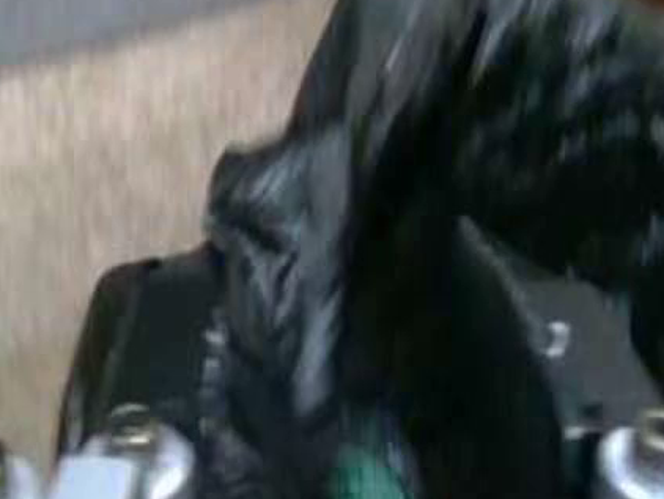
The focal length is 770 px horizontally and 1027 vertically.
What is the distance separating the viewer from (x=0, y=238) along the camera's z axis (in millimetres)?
411

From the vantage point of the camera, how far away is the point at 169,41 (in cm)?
52.7

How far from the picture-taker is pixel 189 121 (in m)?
0.511

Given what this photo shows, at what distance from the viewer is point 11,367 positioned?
0.388 meters

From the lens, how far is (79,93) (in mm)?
473

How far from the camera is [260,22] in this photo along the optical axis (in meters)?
0.584

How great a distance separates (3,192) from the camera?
1.385 ft
